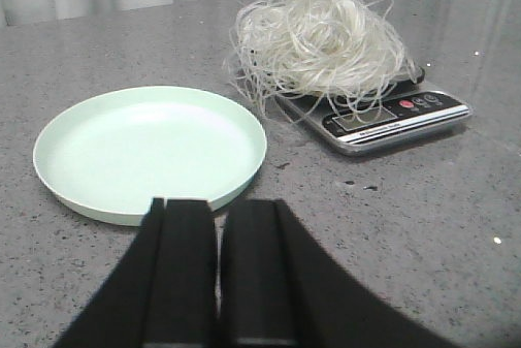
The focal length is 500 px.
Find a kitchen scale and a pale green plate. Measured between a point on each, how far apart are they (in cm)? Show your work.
Kitchen scale: at (414, 112), depth ≈ 44.9 cm
Pale green plate: at (125, 148), depth ≈ 43.3 cm
Difference across the image ≈ 25.5 cm
Depth difference = 44.9 - 43.3 = 1.6 cm
Total distance = sqrt(difference across the image^2 + depth difference^2) = sqrt(25.5^2 + 1.6^2) = 25.6 cm
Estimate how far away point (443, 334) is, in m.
0.281
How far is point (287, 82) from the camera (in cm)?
45.4
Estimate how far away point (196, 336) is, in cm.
7.4
